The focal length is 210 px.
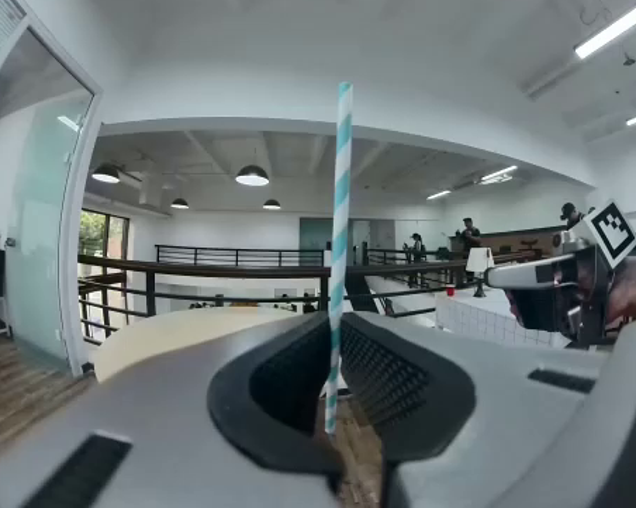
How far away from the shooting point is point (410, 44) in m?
1.564

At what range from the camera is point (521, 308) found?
19.7cm

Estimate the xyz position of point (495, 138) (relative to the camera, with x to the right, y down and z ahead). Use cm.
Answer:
(212.6, -129.5, 177.4)

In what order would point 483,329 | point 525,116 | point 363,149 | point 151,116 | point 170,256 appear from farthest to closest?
point 170,256, point 363,149, point 525,116, point 151,116, point 483,329

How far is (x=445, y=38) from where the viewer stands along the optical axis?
1569mm

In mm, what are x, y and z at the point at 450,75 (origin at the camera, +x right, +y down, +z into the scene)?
(1573, -2067, 1660)

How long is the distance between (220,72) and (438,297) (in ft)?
8.818

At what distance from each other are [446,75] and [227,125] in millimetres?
2499

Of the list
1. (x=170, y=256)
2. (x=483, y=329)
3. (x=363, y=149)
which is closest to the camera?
(x=483, y=329)

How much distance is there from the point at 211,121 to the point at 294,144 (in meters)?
3.780

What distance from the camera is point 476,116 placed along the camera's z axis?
1727 millimetres

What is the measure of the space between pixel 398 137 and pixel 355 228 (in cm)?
610.6

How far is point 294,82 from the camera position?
146.1cm

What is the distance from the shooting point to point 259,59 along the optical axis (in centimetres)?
141.0

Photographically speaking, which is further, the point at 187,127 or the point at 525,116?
the point at 525,116

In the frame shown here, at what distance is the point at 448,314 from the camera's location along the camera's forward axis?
1.428 m

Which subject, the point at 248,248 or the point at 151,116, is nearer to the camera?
the point at 151,116

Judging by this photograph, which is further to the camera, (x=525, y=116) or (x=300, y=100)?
(x=525, y=116)

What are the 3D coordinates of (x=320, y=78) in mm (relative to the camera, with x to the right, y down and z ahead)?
(-10, -1552, 1487)

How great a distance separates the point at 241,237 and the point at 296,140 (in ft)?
13.099

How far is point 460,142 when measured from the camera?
1687 millimetres

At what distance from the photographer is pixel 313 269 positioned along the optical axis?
1.619 m

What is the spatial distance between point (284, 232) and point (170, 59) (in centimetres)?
622.9
